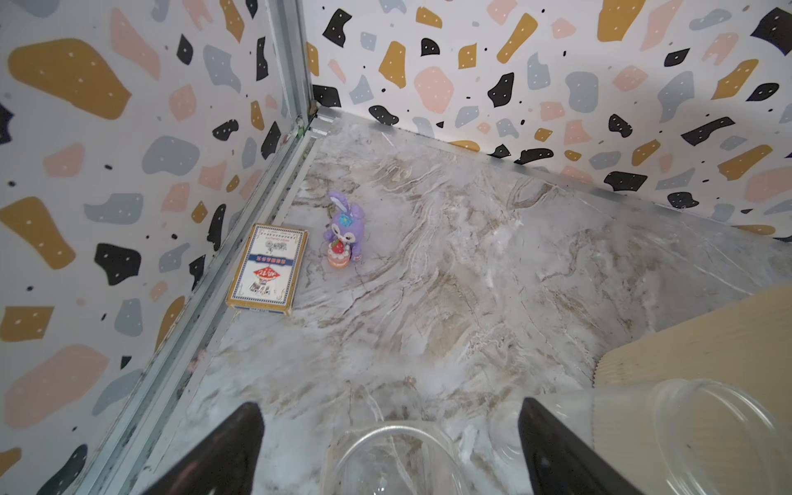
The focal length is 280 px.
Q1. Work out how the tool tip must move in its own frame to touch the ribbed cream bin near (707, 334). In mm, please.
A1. 228 mm to the right, 48 mm down, 93 mm forward

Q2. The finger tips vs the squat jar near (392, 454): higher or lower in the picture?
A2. higher

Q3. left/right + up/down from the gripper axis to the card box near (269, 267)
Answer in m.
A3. 0.126 m to the left, 0.050 m down

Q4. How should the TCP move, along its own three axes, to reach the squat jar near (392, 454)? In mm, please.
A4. 1 mm to the right, 167 mm down, 83 mm forward

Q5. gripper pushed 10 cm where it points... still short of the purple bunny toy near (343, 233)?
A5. yes

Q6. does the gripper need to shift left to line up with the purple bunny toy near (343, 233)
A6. yes

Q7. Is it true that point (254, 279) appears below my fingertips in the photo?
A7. no

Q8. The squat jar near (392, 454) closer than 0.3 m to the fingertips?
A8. yes

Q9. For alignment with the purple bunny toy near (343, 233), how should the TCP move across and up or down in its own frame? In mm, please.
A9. 50 mm to the left, 22 mm down

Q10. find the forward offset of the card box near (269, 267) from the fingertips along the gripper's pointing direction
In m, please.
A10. 0.190 m

